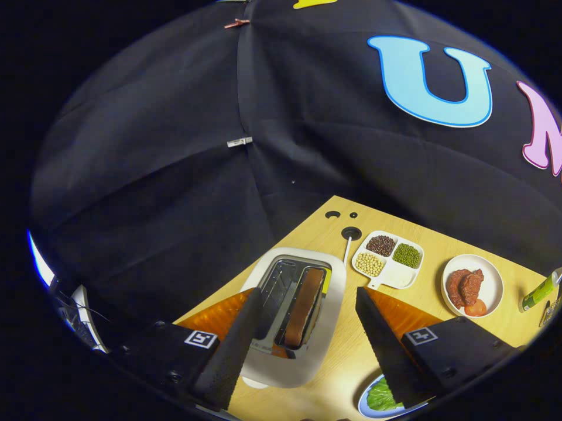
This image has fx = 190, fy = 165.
1. Need depth of point (350, 320) from the camera. Measure in centimetres.
28.4 centimetres.
2. Work out how far point (431, 240) is from the camera's viewpoint. Measure in centimetres.
40.2 centimetres.
3. Measure the straight-line distance from point (262, 172) to point (350, 320). Measure in centimetres.
68.3 centimetres.
4. Point (179, 279) is less than 26 centimetres from camera, true?
Nope.
5. Which is nearer to the camera, would you say: point (331, 196) or point (314, 331)?
Point (314, 331).
6. Guess how far point (262, 172) is from the lens. Measure in centimetres.
78.4 centimetres.
7. Point (422, 149) is how far from the camera (centimetres)?
37.9 centimetres.
